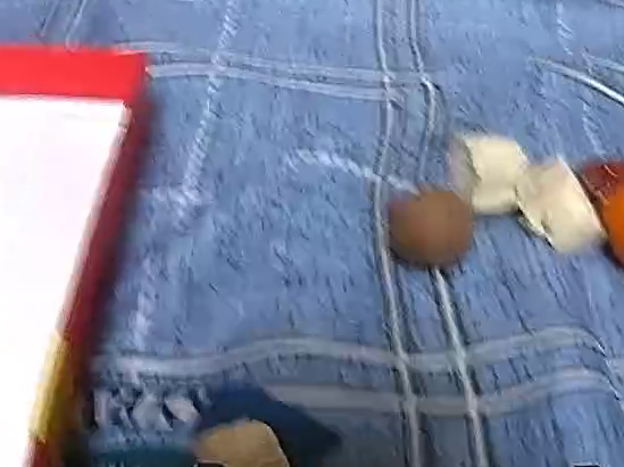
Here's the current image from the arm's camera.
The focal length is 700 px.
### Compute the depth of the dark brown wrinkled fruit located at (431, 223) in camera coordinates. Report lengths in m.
Roughly 0.179 m from the viewpoint.

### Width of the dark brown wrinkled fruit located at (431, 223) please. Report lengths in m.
Around 0.022 m, I'd say.

